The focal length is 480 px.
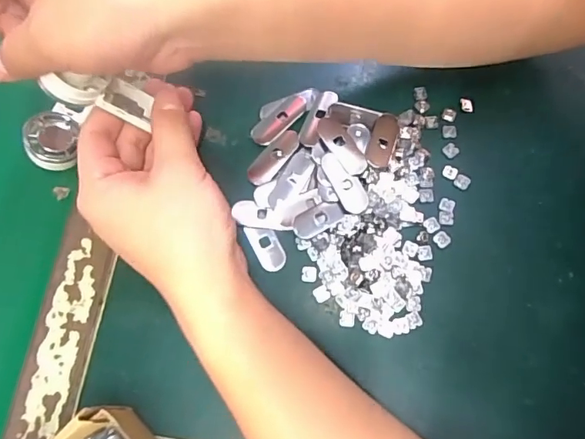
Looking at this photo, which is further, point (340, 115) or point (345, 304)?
point (340, 115)

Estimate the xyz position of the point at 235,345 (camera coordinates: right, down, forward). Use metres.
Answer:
(-0.031, 0.070, 0.271)

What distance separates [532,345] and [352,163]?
0.568ft

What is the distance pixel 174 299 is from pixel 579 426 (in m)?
0.259

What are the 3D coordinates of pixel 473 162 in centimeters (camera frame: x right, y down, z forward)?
(13.5, -4.2, 35.6)

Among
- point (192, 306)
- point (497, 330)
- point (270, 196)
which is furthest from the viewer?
point (270, 196)

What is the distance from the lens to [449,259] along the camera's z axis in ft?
1.098

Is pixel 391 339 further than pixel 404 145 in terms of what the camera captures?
No

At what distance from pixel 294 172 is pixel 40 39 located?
0.585ft

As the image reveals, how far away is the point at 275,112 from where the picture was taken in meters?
0.378

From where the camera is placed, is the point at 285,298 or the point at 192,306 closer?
the point at 192,306

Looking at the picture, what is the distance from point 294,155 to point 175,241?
126mm

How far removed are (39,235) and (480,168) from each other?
40.4cm

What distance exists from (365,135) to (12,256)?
345mm

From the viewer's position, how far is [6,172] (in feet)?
1.524

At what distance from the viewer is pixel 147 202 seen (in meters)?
0.279

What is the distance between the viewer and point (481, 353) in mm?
312

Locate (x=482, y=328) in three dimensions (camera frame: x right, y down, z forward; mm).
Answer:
(127, 73, 317)

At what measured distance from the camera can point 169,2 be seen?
24.6 cm

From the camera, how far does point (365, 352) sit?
0.319 meters

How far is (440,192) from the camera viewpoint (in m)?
0.350

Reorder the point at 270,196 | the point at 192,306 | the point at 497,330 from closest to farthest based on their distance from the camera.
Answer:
1. the point at 192,306
2. the point at 497,330
3. the point at 270,196

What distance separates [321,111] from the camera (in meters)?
0.374
